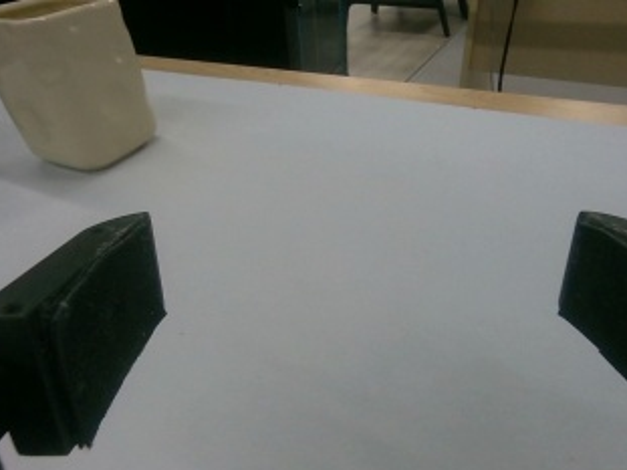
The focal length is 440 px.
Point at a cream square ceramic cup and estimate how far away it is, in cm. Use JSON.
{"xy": [53, 45], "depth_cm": 27.8}
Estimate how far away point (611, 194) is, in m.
0.275
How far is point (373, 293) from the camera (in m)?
0.223
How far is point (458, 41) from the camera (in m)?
2.951
